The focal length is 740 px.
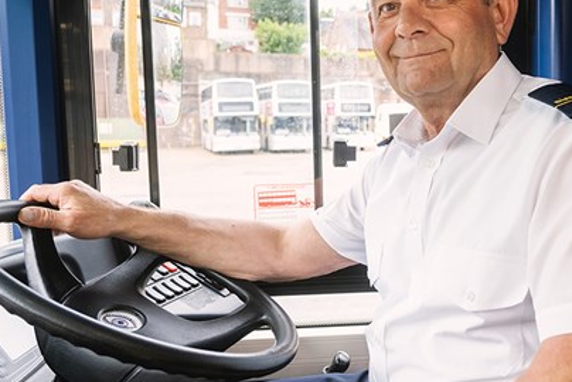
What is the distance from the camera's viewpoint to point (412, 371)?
1.40m

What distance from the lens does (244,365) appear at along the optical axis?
126 centimetres

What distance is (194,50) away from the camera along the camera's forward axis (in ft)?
8.41

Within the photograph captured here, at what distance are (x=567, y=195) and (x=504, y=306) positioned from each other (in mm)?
231

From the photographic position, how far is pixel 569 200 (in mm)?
1154

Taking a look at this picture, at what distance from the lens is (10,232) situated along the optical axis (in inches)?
99.7

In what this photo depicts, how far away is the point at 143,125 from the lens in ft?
8.44

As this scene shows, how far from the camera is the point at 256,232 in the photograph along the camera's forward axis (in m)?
2.00

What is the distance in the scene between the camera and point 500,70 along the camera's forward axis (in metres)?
1.47

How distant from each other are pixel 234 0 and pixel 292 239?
0.94 metres

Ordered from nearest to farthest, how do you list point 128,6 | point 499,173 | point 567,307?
point 567,307 < point 499,173 < point 128,6

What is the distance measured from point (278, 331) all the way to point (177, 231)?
0.41 meters

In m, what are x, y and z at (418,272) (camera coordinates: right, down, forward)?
(0.26, 0.16, 1.42)

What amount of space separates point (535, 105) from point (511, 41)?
1.15 metres

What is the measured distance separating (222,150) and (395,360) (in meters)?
1.31

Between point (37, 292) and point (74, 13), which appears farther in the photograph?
point (74, 13)

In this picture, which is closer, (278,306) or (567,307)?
(567,307)

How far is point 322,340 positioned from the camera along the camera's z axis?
8.19 feet

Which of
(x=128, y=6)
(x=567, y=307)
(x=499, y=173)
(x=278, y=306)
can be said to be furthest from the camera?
(x=128, y=6)

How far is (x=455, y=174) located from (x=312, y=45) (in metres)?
1.13

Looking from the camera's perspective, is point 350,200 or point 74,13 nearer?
point 350,200

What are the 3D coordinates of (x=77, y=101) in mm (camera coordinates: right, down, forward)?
(-655, -294, 2542)

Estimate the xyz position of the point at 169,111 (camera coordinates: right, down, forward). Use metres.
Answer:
(-0.38, -0.27, 2.57)
